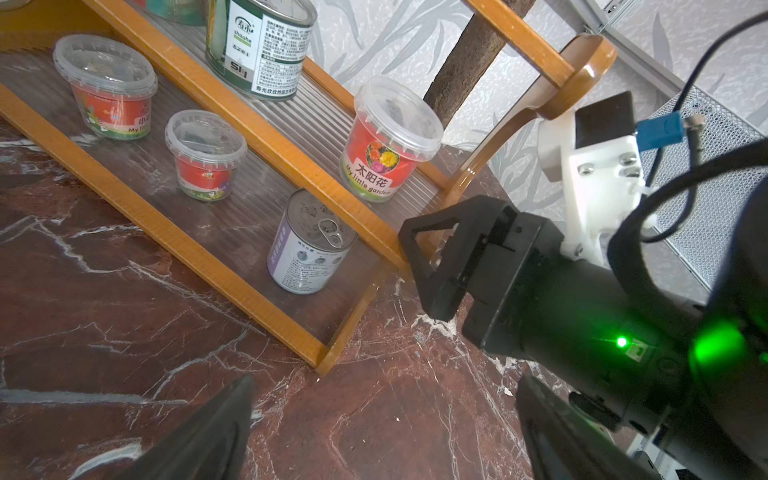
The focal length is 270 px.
[request] the tall tin at x=257, y=45 less than 400 mm from the end effector fingertips
A. No
B. Yes
[reply] B. Yes
[request] How far above or below the gripper's pointing line does the small cup at x=206, y=145 sit in the in-hand camera?
A. 44 mm down
B. 44 mm up
[reply] B. 44 mm up
[request] How far is the small cup at x=206, y=145 in front of your fingers, counting only the direction they point?
A. 383 mm
B. 217 mm
[reply] B. 217 mm
